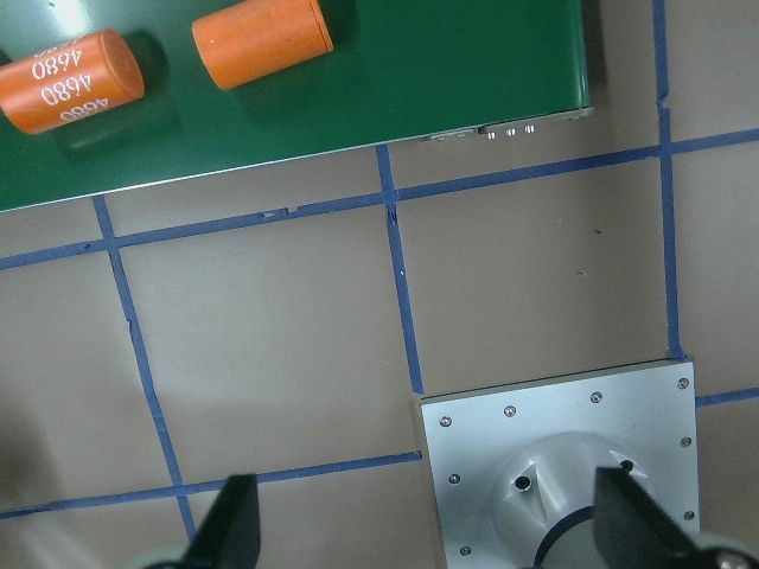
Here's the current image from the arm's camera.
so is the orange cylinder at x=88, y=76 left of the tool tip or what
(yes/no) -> yes
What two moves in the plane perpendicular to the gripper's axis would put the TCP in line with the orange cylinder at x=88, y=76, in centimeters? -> left: 20.1 centimeters and up: 16.9 centimeters
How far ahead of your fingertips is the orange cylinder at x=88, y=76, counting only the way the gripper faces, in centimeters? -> 21.2 centimeters
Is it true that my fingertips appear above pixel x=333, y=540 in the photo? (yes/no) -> yes
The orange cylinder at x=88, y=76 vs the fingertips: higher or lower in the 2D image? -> higher
